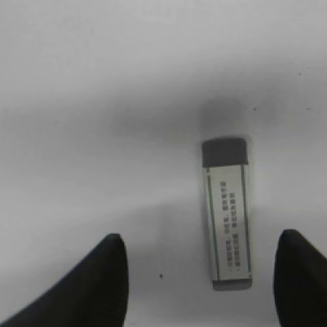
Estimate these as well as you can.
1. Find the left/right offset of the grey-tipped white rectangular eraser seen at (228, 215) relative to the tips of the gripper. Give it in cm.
0.9 centimeters to the right
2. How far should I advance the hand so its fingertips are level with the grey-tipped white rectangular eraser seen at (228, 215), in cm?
about 2.7 centimeters
